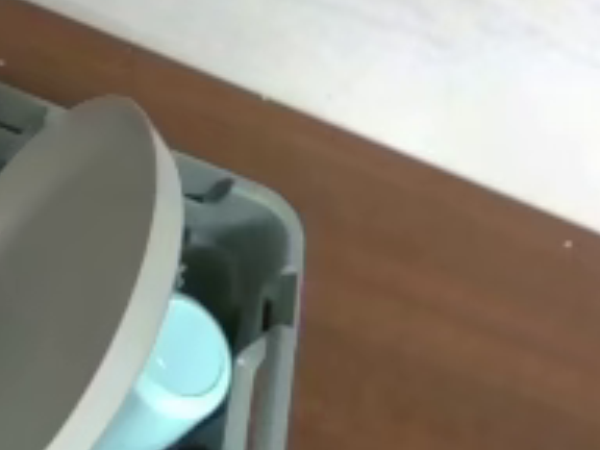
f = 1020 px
> What's the distance to pixel (23, 401) from the camera position in metres? A rough figure will do.
0.35 m
> Along the viewing direction, how far away is pixel (351, 207) in metres? A rough figure will do.
0.67 m
> Distance from pixel (382, 182) to pixel (239, 395) in metres? A rough figure will do.
0.26 m
> Any idea how far pixel (95, 270) is from pixel (64, 432) in metres? A rough figure will do.
0.06 m
> Camera-to-pixel (239, 395) range in metres? A rough figure will do.
0.47 m
> camera to pixel (382, 182) distance pls
Measure in metres. A rough figure will do.
0.69 m
